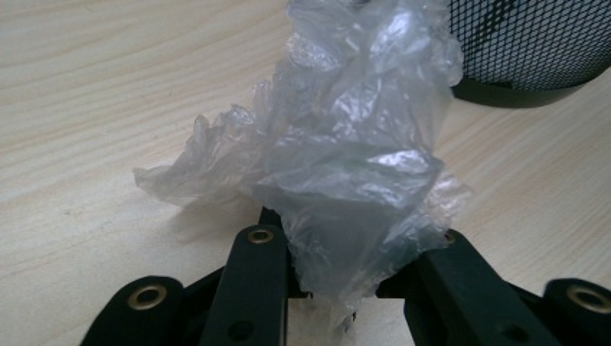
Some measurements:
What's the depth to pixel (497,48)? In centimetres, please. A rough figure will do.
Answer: Measured from the camera, pixel (497,48) is 16 centimetres away.
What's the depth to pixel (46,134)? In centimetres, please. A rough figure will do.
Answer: Measured from the camera, pixel (46,134) is 14 centimetres away.
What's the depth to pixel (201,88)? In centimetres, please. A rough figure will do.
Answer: Measured from the camera, pixel (201,88) is 17 centimetres away.
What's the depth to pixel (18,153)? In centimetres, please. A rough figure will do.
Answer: Measured from the camera, pixel (18,153) is 14 centimetres away.
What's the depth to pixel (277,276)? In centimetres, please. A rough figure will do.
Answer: Measured from the camera, pixel (277,276) is 6 centimetres away.
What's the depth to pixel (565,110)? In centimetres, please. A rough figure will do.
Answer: Measured from the camera, pixel (565,110) is 19 centimetres away.
